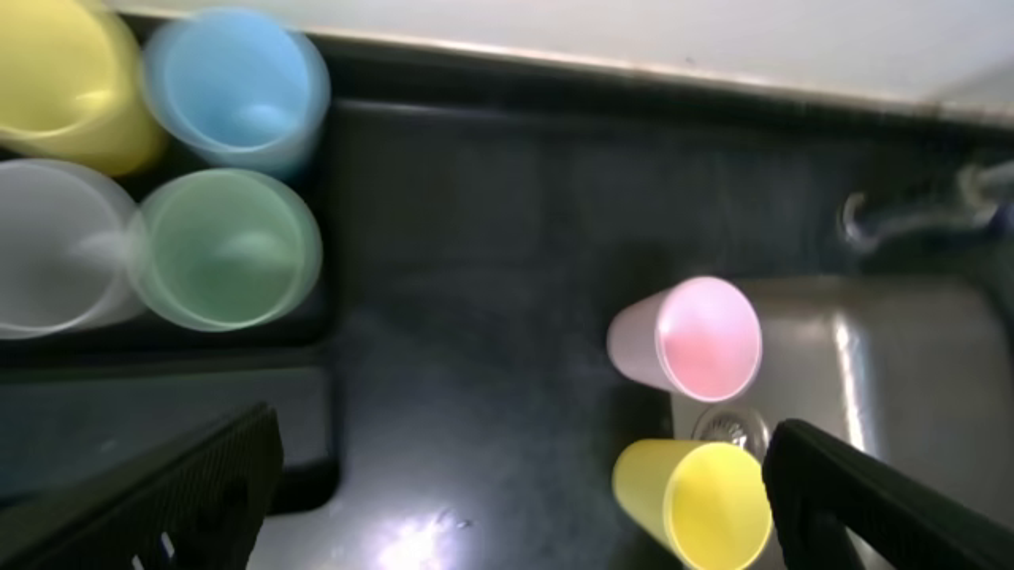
- the pink cup near 685,334 width (real) (inches): 3.6
